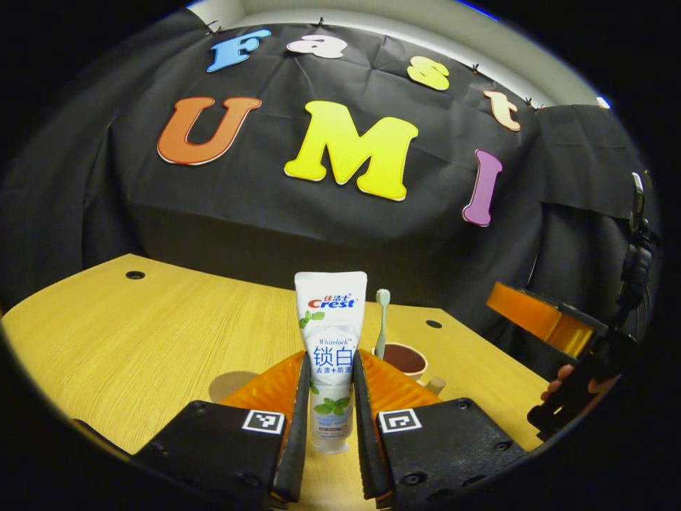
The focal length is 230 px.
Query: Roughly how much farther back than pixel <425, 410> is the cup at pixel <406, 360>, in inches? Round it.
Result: 6
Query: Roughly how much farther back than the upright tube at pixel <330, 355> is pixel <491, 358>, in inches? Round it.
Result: 10
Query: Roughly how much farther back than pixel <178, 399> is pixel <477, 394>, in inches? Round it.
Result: 4
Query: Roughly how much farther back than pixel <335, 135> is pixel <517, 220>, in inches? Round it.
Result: 5
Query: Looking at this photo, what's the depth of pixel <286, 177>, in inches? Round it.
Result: 21
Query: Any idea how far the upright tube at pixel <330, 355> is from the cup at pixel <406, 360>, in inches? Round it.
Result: 6
